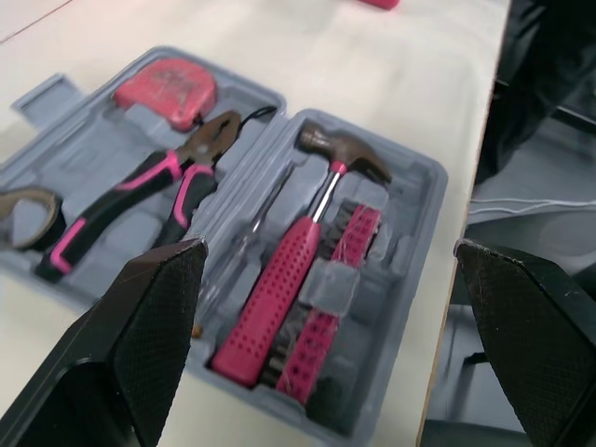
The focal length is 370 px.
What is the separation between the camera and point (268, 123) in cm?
26.7

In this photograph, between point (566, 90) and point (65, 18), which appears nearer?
point (65, 18)

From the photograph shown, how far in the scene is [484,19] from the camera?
1.440 ft

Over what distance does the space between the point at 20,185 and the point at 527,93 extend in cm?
117.5

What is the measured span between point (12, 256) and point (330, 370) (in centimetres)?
17.7

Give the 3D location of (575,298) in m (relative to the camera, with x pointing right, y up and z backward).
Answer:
(0.050, -0.014, -0.066)

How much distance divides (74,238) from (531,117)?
1.205 metres

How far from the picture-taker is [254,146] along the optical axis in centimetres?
25.2

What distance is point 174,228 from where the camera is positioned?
21.3 centimetres

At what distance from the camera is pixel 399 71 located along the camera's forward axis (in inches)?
13.99

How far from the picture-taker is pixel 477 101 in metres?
0.351

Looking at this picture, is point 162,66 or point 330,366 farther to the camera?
point 162,66

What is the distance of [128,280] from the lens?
70mm

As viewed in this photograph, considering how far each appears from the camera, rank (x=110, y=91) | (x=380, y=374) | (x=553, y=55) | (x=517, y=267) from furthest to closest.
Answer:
(x=553, y=55) → (x=110, y=91) → (x=380, y=374) → (x=517, y=267)

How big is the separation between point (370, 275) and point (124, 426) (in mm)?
176

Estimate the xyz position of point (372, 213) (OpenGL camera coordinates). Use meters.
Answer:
(0.047, 0.005, -0.238)

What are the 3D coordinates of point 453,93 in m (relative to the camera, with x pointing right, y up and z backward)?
(0.147, 0.123, -0.351)

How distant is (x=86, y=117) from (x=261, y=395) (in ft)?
0.694

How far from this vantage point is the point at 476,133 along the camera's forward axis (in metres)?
0.326

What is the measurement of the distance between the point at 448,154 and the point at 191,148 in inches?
8.08

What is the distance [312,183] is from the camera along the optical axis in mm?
245

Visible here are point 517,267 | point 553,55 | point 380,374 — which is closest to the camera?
point 517,267

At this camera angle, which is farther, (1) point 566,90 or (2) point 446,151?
(1) point 566,90
